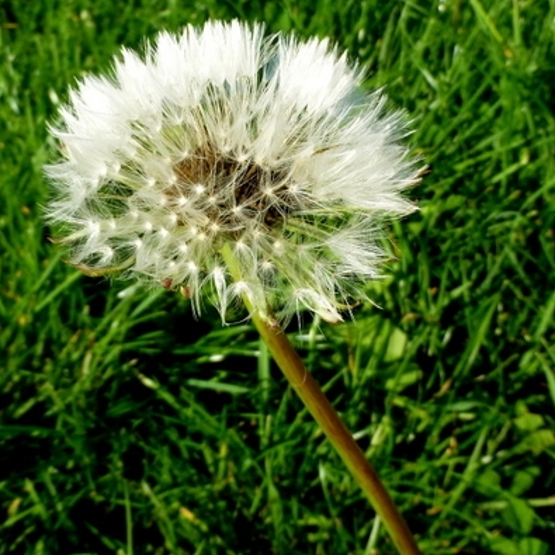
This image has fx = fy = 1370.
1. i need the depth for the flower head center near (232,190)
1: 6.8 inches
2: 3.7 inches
1
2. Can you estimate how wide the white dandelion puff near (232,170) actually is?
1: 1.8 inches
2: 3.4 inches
1
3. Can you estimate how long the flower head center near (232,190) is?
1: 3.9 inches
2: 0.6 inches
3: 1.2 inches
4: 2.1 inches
2
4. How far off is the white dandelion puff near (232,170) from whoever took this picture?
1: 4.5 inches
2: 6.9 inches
2
